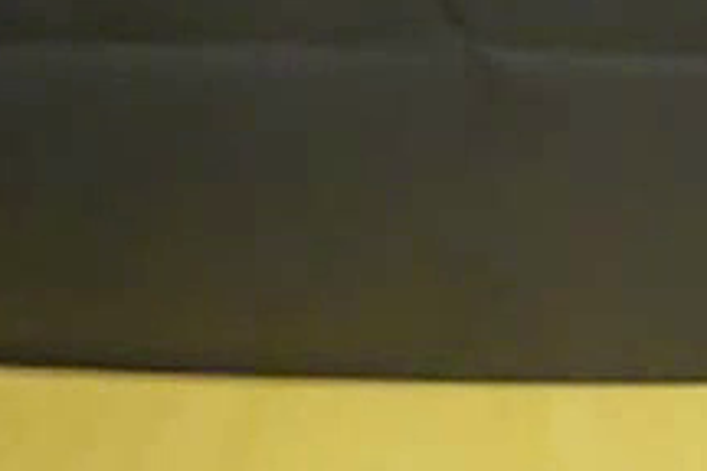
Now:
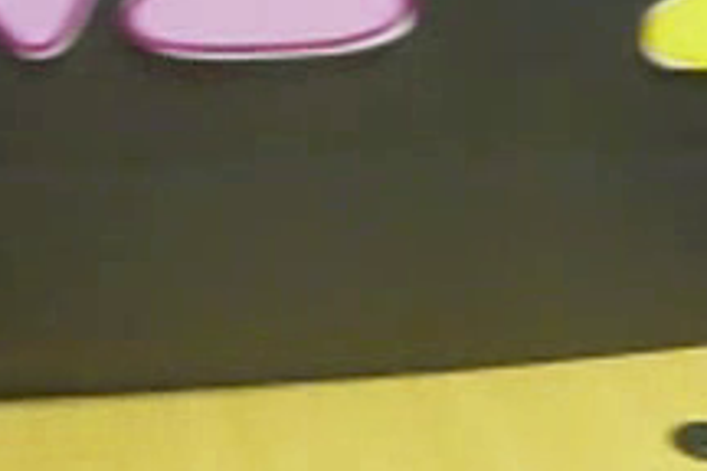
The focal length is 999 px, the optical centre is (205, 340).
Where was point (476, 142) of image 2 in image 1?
[572, 21]
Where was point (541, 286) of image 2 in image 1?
[690, 258]
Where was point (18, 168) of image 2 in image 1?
out of view
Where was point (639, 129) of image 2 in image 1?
out of view
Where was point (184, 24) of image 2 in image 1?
out of view
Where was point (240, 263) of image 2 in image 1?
[237, 188]
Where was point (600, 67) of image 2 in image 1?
out of view
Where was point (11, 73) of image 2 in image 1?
out of view
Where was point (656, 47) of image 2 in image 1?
out of view
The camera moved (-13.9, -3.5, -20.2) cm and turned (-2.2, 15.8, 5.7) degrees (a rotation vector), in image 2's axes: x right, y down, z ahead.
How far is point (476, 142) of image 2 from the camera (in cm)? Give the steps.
Match in image 1: (572, 21)
Lens distortion: too large to triangulate
Depth by eye ≈ 59.4 cm
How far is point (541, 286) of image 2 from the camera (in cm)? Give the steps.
Match in image 1: (690, 258)
Lens distortion: too large to triangulate
Depth by eye ≈ 67.6 cm
